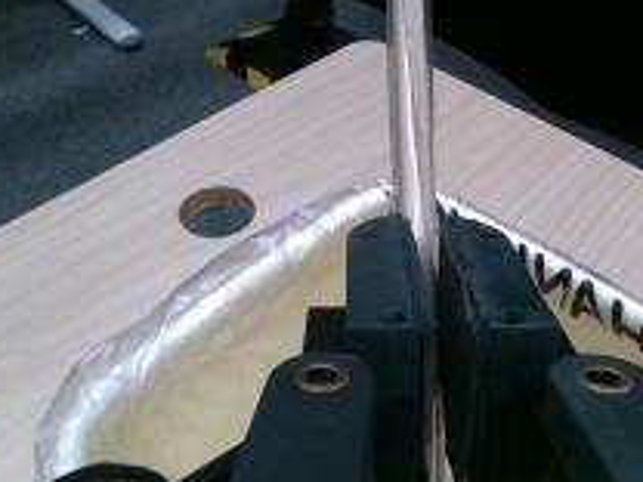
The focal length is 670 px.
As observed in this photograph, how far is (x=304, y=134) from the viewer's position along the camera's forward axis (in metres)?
0.511

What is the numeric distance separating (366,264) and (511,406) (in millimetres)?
28

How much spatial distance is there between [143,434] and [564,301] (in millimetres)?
140

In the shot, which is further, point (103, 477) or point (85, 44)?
point (85, 44)

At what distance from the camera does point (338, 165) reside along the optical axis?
487 mm

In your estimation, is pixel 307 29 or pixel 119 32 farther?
pixel 119 32

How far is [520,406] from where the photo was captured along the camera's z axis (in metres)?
0.079

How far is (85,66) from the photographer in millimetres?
1706

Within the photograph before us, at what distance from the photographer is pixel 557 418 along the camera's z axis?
0.228 feet

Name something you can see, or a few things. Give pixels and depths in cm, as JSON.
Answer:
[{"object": "tub", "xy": [174, 313], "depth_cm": 19.7}, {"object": "straw", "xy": [412, 103], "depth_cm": 13.0}]

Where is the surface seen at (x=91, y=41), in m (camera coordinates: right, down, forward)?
(-0.598, -0.522, 1.795)

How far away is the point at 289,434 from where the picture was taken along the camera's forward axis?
0.214 feet

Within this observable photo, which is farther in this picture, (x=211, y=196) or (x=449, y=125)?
(x=449, y=125)

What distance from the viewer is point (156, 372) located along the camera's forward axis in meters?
0.192

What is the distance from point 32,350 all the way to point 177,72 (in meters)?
1.432

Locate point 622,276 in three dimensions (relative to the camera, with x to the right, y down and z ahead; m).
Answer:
(0.192, 0.023, 0.415)

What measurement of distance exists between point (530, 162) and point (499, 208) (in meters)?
0.061

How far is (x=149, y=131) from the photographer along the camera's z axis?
1527mm
